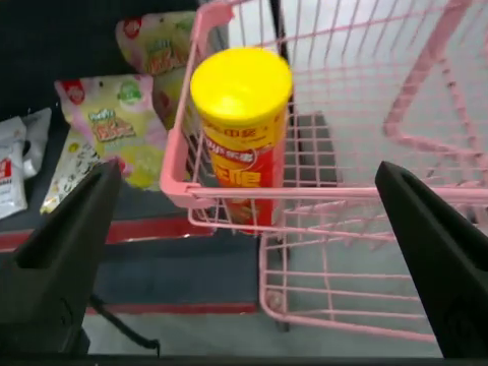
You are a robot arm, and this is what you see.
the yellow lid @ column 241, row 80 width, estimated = 6.7cm
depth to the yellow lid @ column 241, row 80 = 22.0cm
